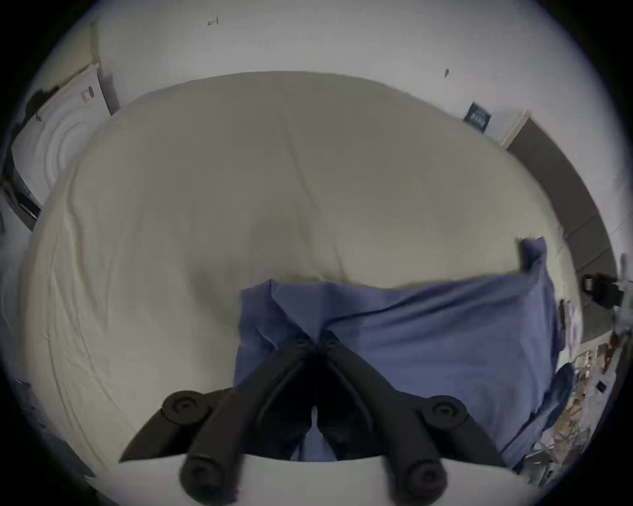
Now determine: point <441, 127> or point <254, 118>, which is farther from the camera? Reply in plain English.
Point <441, 127> is further.

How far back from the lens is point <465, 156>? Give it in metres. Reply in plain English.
It's roughly 0.275 m from the lens.

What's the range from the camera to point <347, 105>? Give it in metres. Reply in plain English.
Estimated at 0.272 m.

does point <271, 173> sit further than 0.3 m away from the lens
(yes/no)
No

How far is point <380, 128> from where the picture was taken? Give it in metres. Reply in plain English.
Close to 0.241 m.

